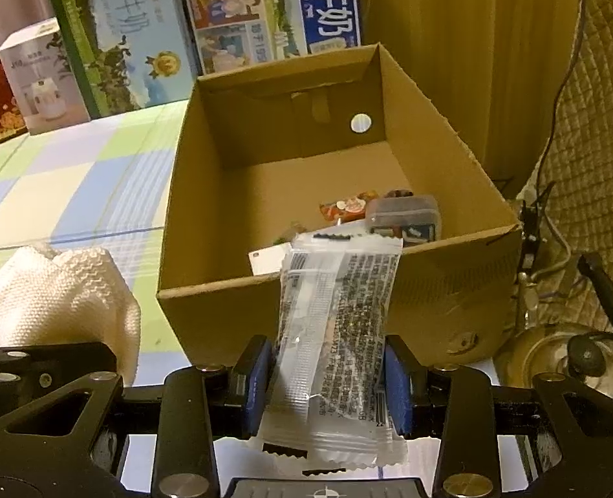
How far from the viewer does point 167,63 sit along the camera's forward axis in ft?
2.372

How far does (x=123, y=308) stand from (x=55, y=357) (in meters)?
0.040

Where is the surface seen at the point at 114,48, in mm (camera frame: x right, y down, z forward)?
(-313, -319, 694)

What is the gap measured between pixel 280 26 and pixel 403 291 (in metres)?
0.590

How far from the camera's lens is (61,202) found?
1.964 ft

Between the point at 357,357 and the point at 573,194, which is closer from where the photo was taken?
the point at 357,357

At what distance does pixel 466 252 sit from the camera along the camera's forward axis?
265 mm

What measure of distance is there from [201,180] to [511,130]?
78.8cm

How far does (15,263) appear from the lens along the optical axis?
16.6cm

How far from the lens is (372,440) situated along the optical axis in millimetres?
127

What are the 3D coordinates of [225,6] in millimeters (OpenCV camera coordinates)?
(-131, -383, 697)

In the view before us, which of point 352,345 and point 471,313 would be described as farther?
point 471,313

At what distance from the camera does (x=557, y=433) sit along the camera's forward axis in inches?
2.61

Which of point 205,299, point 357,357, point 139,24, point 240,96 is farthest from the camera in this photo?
point 139,24

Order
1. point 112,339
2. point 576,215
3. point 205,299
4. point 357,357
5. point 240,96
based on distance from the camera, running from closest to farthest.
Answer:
point 357,357, point 112,339, point 205,299, point 240,96, point 576,215

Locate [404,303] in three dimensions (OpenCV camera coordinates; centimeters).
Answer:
(5.8, 3.2, 28.4)

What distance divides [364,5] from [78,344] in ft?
2.631

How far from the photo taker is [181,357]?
0.389 m

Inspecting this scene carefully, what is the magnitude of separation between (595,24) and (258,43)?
585 mm

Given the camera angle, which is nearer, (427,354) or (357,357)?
(357,357)

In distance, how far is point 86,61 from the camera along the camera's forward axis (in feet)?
2.298

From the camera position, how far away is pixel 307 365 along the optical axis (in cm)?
13.4

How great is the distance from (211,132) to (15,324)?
0.420 m
